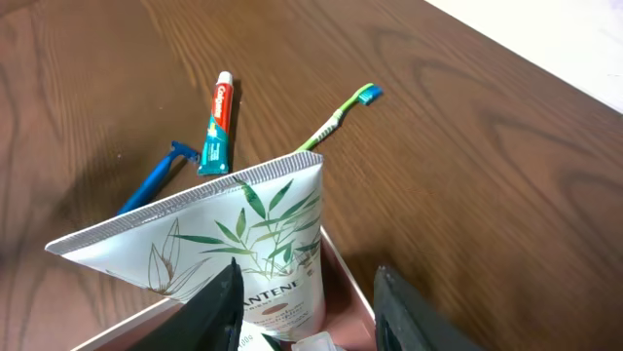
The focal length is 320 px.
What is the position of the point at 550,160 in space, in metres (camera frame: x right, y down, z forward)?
(0.235, -0.013, 0.303)

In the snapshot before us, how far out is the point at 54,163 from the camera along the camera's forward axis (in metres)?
0.385

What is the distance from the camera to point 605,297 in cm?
23.8

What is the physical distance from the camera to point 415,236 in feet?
0.924

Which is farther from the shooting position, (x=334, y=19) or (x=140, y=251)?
(x=334, y=19)

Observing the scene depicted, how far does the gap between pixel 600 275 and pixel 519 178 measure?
95mm

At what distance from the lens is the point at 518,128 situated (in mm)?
326

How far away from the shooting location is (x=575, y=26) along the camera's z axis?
1.015 ft

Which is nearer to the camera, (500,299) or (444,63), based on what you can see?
(500,299)

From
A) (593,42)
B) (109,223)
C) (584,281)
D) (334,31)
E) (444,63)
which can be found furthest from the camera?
(334,31)

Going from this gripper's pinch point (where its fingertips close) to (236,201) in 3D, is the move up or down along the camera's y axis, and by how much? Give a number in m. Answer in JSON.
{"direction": "up", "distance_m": 0.027}

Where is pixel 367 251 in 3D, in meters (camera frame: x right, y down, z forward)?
(0.052, 0.068, 0.280)

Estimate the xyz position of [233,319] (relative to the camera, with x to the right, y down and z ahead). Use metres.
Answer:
(-0.020, 0.039, 0.083)

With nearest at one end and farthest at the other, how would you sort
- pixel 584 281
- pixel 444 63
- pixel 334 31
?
pixel 584 281 → pixel 444 63 → pixel 334 31

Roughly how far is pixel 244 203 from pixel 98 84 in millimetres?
487

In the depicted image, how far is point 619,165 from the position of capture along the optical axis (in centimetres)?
29.1

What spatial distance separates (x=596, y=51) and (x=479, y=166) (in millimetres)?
159

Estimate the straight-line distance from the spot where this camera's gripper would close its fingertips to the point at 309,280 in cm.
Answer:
4.2

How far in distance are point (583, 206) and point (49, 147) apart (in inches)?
23.33

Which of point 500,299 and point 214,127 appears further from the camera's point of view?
point 214,127

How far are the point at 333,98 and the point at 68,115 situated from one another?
14.28 inches

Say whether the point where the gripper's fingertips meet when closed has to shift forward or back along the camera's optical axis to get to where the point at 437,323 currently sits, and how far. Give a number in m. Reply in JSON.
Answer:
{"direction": "back", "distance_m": 0.033}

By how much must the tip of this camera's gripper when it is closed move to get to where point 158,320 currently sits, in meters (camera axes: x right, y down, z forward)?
(-0.092, 0.055, 0.097)

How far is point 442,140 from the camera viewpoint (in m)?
0.331

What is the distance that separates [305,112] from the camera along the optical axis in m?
0.376

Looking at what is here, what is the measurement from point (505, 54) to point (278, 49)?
29.1 cm

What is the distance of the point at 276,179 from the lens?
8.5 cm
